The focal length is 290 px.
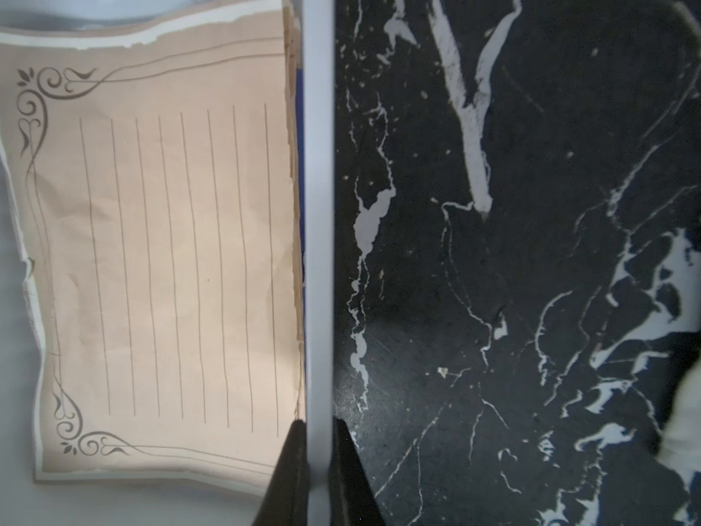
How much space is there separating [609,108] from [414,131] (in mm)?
71

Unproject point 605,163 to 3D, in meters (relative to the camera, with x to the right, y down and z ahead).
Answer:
(0.098, -0.036, 0.125)

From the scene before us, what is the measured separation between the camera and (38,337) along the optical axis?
11.5 cm

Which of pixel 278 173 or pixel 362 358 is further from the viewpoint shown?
pixel 362 358

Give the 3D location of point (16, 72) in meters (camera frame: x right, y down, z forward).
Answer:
(-0.126, -0.067, 0.099)

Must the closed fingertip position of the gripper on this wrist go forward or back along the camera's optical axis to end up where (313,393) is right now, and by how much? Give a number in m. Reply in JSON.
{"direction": "back", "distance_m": 0.026}

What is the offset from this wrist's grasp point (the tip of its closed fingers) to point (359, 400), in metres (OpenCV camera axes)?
(0.013, 0.010, 0.049)

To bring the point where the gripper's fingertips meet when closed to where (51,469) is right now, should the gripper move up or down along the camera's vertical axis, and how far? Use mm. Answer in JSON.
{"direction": "down", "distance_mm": 37}

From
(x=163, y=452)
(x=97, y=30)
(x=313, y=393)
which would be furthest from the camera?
(x=163, y=452)

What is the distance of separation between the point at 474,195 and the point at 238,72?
0.104 meters

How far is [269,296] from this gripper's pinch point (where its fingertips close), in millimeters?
52

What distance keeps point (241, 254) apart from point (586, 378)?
157 millimetres

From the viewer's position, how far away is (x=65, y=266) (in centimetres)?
11.3

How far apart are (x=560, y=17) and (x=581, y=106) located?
0.102 feet

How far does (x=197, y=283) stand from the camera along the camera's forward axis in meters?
0.119

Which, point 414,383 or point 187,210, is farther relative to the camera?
point 414,383

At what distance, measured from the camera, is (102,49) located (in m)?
0.105

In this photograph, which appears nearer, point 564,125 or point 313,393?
point 313,393

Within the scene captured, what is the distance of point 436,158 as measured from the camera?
0.126 meters

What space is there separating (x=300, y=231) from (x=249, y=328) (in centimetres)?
4.5

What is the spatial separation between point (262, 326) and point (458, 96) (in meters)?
0.118

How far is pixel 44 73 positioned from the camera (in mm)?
103

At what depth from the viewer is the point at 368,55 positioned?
12.1cm

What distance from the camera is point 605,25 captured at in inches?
4.66

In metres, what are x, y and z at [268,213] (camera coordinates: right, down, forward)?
(-0.033, -0.018, 0.115)

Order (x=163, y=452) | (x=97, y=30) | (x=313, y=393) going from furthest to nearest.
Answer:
(x=163, y=452) → (x=97, y=30) → (x=313, y=393)

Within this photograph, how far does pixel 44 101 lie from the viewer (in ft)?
0.342
